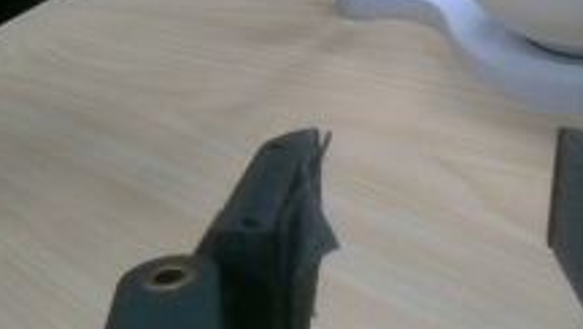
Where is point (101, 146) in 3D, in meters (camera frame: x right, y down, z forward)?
(-0.100, -0.010, 0.334)

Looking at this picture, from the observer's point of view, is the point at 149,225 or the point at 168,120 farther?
the point at 168,120

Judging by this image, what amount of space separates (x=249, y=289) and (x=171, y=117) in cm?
27.3

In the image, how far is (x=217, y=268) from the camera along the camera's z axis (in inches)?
2.82

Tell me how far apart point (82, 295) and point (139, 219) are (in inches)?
1.59

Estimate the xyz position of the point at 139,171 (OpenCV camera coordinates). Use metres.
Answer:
(-0.074, 0.003, 0.307)

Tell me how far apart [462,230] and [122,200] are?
0.530 feet

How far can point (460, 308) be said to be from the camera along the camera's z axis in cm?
18.9

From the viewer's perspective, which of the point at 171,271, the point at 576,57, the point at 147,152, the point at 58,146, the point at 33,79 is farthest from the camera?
the point at 33,79

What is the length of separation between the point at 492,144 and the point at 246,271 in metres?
0.19

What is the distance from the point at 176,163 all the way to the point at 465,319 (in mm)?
169

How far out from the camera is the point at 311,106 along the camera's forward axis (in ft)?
1.00

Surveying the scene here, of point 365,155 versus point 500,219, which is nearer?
point 500,219

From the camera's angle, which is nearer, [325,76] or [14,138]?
[325,76]

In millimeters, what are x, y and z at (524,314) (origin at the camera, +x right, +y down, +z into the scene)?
(74, 48, 180)

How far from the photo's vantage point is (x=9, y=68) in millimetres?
452

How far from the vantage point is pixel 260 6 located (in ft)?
1.37

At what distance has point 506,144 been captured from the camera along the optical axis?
239 mm

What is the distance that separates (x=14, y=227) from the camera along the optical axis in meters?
0.30

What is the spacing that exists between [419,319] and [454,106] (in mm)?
115

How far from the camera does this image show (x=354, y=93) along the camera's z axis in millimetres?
302

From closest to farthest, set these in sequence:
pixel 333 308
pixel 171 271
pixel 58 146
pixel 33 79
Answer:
pixel 171 271 → pixel 333 308 → pixel 58 146 → pixel 33 79

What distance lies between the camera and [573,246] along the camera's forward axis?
0.292 feet
